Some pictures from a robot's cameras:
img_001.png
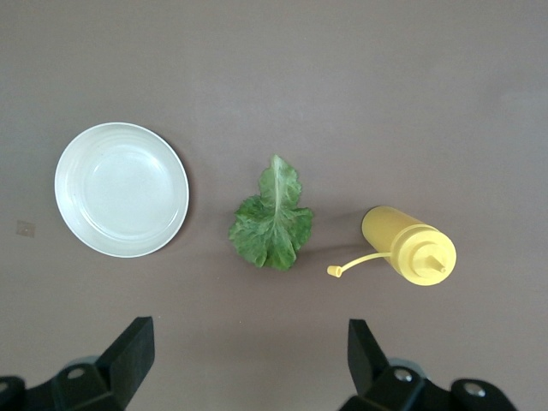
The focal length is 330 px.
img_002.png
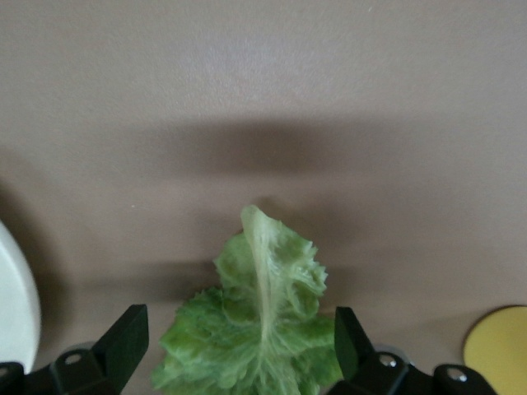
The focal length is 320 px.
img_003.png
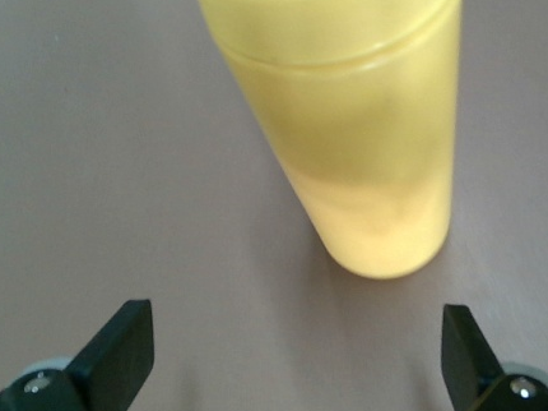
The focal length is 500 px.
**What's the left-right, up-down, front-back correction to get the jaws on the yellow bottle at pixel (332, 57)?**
0.4 inches right, 3.2 inches up and 2.2 inches back

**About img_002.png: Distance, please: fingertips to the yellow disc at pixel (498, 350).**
5.9 inches

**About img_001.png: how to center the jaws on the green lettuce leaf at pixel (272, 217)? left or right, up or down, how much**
0.4 inches right and 0.3 inches up

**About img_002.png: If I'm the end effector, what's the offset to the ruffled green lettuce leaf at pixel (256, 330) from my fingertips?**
0.2 inches right, 0.9 inches down and 0.9 inches forward

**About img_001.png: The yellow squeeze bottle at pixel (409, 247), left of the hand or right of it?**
right

